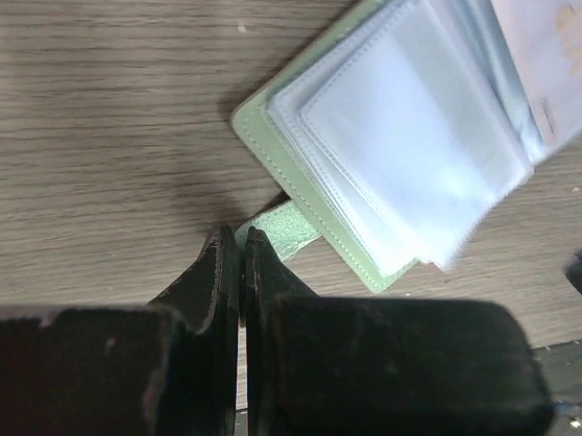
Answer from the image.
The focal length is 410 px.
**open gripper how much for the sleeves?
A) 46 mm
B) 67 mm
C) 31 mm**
B) 67 mm

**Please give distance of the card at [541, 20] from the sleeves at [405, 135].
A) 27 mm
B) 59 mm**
B) 59 mm

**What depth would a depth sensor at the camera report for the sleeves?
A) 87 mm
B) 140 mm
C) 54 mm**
B) 140 mm

